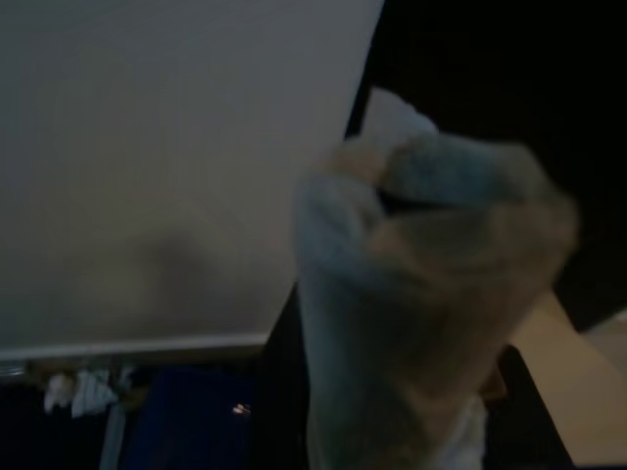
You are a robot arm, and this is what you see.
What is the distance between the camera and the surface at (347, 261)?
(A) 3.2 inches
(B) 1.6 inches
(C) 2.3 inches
A
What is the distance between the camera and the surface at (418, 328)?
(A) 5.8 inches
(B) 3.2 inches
B
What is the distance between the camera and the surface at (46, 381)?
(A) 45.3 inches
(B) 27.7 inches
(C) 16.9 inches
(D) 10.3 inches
B
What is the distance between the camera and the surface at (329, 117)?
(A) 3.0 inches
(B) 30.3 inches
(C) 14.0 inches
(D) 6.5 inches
C
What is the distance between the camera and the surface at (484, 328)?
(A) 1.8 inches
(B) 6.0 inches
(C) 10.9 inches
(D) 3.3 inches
D
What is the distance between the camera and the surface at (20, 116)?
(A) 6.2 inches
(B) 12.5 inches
B
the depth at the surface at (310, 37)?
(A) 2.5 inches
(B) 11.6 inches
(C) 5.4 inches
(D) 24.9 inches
B
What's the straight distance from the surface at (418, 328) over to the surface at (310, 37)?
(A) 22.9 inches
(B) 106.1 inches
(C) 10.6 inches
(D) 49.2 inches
C
